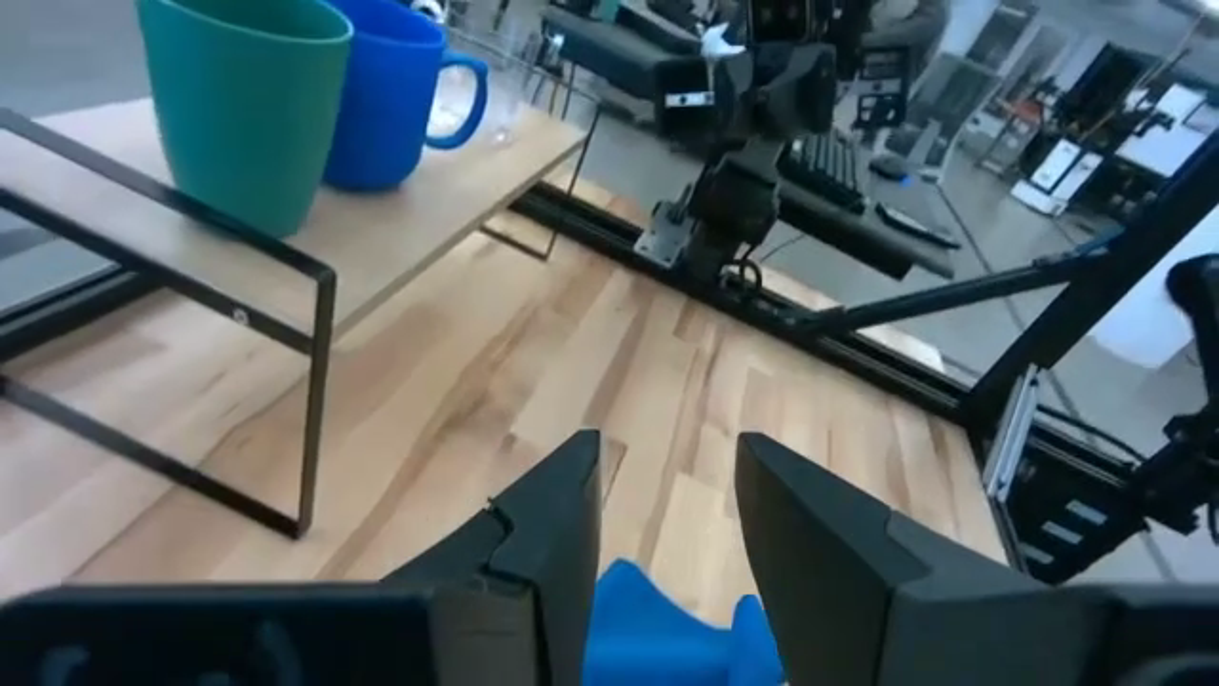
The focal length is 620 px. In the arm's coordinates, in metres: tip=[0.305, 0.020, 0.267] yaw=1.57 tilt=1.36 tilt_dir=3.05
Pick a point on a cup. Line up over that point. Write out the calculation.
Cup: pixel (244, 105)
Spot straight below the gripper: below the image
Gap right in the image ~ -0.156 m
Gap up in the image ~ 0.178 m
Image right, in the arm's axes = (cos(yaw), sin(yaw)) = (cos(1.57), sin(1.57)) = (0.001, 1.000)
Image up, in the arm's axes = (-sin(yaw), cos(yaw)) = (-1.000, 0.001)
Move = gap right * image right + gap up * image up = -0.156 * (0.001, 1.000) + 0.178 * (-1.000, 0.001) = (-0.178, -0.156) m
New position = tip + move = (0.305, 0.020) + (-0.178, -0.156) = (0.127, -0.136) m
Distance to move = sqrt((-0.178)**2 + (-0.156)**2) = 0.237 m
Lined up already (within 0.02 m)? 0.237 >= 0.02, so no
